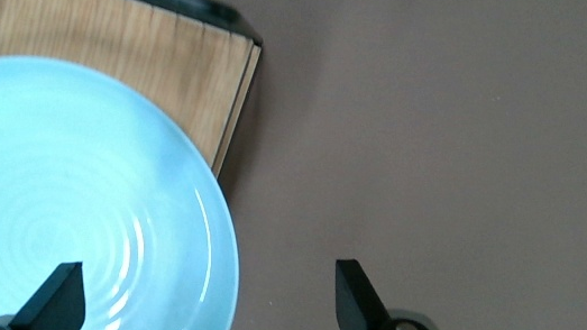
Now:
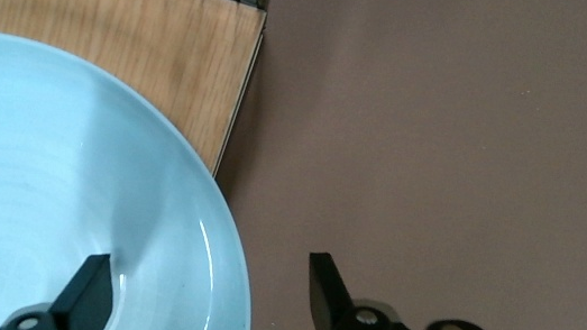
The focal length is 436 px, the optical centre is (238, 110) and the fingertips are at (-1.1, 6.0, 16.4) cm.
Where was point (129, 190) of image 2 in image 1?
[147, 179]
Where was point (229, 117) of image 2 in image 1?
[224, 121]
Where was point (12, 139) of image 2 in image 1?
[56, 138]
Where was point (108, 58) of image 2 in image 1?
[130, 76]
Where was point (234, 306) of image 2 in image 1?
[224, 289]
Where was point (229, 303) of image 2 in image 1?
[220, 286]
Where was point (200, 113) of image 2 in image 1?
[201, 118]
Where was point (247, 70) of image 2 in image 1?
[239, 84]
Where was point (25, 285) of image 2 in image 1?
[64, 251]
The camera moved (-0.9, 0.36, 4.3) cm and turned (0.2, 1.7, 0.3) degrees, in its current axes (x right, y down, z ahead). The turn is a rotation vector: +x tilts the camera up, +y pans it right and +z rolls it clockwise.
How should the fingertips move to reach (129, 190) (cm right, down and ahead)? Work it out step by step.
In image 1: (147, 179)
Lens distortion: small
Without the rotation = (147, 179) rotated by (-0.2, -1.7, -0.3) degrees = (134, 182)
Disparity in y = 182 - 190 = -8 px, too small to triangulate
Depth ≈ 15.4 cm
Right of the camera = (x - centre x) × depth / focal length = (129 - 238) × 15.4 / 436 = -3.9 cm
Down from the camera = (y - centre y) × depth / focal length = (190 - 110) × 15.4 / 436 = 2.8 cm
From the fingertips = (right, down, depth) - fingertips = (-3.9, 2.8, 15.4) - (-1.1, 6.0, 16.4) = (-2.8, -3.2, -1.0) cm
Between the fingers? no
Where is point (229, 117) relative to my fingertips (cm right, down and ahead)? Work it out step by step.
In image 1: (224, 121)
Lens distortion: small
Without the rotation = (224, 121) rotated by (-0.2, -1.7, -0.3) degrees = (211, 123)
Disparity in x = 211 - 229 = -18 px
Pixels from centre = 211 - 238 = -27 px
Depth = (focal length × move right - pixels from centre × move ahead) / disparity = (436 × (-0.9) - (-27) × 4.3) / (-18) = (-392.4 - (-116.1)) / (-18) = -276.3 / (-18) = 15.4 cm
Right of the camera = (x - centre x) × depth / focal length = (229 - 238) × 15.4 / 436 = -0.3 cm
Down from the camera = (y - centre y) × depth / focal length = (117 - 110) × 15.4 / 436 = 0.2 cm
From the fingertips = (right, down, depth) - fingertips = (-0.3, 0.2, 15.4) - (-1.1, 6.0, 16.4) = (0.8, -5.8, -1.0) cm
Between the fingers? no
